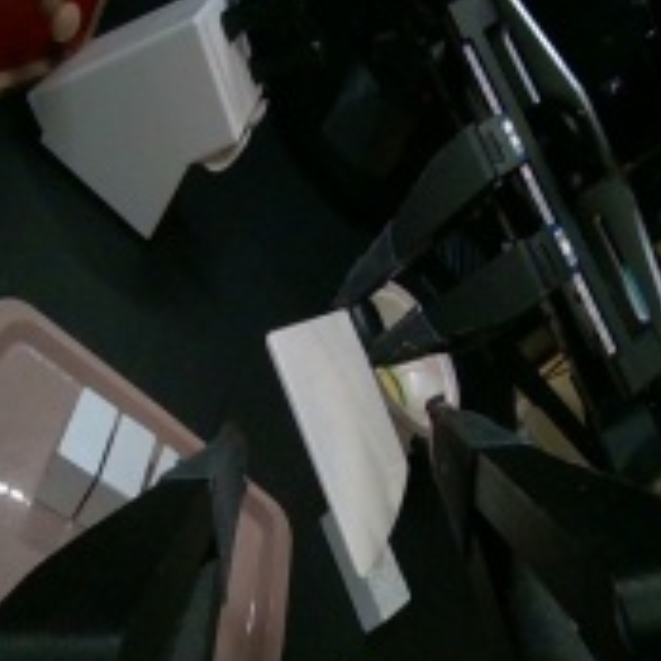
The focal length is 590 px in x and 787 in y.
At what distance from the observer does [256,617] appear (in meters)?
0.360

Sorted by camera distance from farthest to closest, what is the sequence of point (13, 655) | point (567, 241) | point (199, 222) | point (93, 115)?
point (199, 222), point (93, 115), point (567, 241), point (13, 655)

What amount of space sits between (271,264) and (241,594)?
0.824 feet

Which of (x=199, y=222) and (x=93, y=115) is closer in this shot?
(x=93, y=115)

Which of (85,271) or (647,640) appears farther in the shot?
(85,271)

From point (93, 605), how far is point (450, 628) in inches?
17.73

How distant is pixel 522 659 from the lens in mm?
108

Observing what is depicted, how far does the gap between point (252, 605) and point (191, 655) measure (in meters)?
0.271

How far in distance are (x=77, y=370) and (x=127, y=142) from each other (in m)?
0.135

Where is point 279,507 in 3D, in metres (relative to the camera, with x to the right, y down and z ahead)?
(-0.036, 0.092, 0.408)

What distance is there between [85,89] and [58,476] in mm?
217

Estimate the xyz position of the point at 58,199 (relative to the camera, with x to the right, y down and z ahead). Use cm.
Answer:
(-19.4, -7.0, 41.9)

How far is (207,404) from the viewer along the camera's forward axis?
421 millimetres

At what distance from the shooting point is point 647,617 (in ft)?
0.236

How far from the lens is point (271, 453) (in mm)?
440

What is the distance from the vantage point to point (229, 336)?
1.541 ft

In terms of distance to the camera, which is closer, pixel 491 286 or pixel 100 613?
pixel 100 613

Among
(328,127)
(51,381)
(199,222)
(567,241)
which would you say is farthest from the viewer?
(328,127)

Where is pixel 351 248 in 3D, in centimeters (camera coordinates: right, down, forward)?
(2.3, -6.7, 65.8)

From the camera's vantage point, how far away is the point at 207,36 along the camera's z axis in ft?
1.252

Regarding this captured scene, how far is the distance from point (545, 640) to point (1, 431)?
299 millimetres

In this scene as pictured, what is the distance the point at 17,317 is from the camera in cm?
34.0

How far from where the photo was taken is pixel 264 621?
357mm
